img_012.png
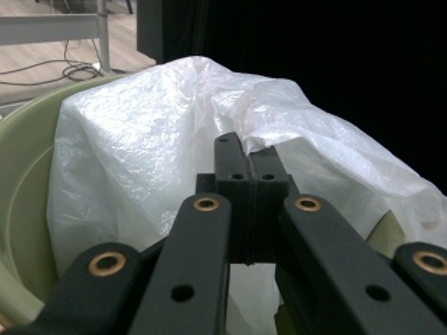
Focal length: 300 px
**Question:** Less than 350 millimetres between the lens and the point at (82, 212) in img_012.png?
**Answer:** Yep.

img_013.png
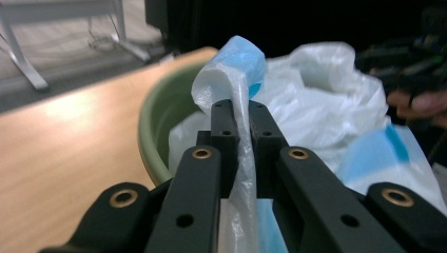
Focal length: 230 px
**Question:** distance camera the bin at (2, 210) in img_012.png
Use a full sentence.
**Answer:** The camera depth at the bin at (2, 210) in img_012.png is 145 millimetres.

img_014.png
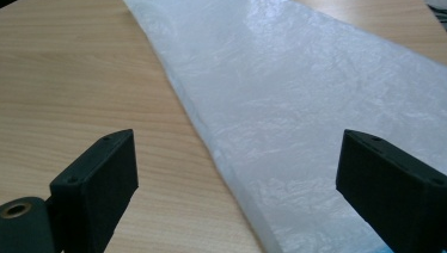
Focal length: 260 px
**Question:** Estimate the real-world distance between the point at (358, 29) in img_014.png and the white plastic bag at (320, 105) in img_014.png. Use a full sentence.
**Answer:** The vector from the point at (358, 29) in img_014.png to the white plastic bag at (320, 105) in img_014.png has a length of 142 millimetres.

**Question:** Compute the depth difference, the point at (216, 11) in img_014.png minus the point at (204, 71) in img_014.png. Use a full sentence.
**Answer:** Seen from the camera, the point at (216, 11) in img_014.png lies further off than the point at (204, 71) in img_014.png by about 118 millimetres.

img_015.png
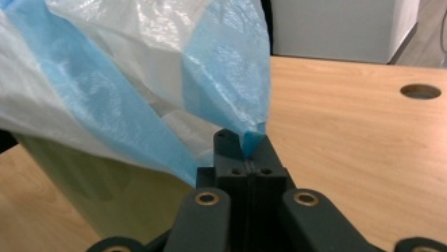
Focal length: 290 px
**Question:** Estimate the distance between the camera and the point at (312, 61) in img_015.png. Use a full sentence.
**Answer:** As far as I can tell, the point at (312, 61) in img_015.png is 592 millimetres from the camera.

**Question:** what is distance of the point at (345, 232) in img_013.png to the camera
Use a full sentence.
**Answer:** The point at (345, 232) in img_013.png appears at a camera distance of 48 millimetres.

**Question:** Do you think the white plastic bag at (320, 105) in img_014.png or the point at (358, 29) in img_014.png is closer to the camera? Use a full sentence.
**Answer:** Comparing how far the white plastic bag at (320, 105) in img_014.png and the point at (358, 29) in img_014.png are from the camera, the nearer is the white plastic bag at (320, 105) in img_014.png.

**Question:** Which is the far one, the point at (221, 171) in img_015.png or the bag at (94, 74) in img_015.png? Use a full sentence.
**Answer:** Of the point at (221, 171) in img_015.png and the bag at (94, 74) in img_015.png, the one sitting further away is the bag at (94, 74) in img_015.png.

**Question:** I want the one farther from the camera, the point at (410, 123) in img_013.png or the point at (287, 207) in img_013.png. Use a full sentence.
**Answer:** Given the point at (410, 123) in img_013.png and the point at (287, 207) in img_013.png, the farther one from the lens is the point at (410, 123) in img_013.png.

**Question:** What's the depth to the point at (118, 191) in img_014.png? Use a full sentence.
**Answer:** The camera depth at the point at (118, 191) in img_014.png is 82 millimetres.

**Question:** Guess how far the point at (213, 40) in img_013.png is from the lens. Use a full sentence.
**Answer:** As far as I can tell, the point at (213, 40) in img_013.png is 1687 millimetres from the camera.

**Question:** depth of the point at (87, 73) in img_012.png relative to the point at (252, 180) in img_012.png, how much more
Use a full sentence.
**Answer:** The camera's distance to the point at (87, 73) in img_012.png is greater than its distance to the point at (252, 180) in img_012.png by 1934 millimetres.

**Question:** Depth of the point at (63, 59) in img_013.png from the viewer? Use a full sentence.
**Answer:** From where the picture was taken, the point at (63, 59) in img_013.png is about 1676 millimetres away.

